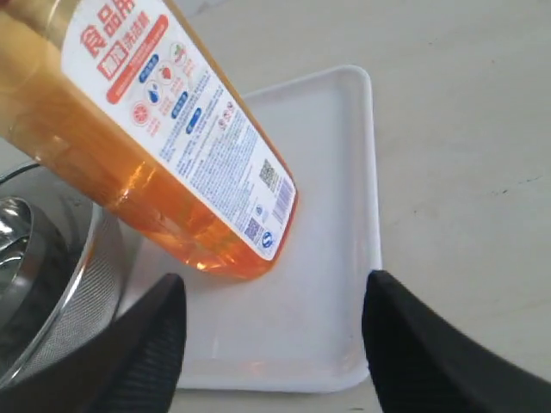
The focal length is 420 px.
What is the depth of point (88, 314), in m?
0.27
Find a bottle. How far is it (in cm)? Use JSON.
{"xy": [117, 99], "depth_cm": 17.8}
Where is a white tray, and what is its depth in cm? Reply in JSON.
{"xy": [281, 331], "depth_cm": 26.7}
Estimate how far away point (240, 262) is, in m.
0.27
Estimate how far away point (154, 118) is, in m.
0.20
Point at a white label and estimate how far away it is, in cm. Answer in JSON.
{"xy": [129, 55], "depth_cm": 18.1}
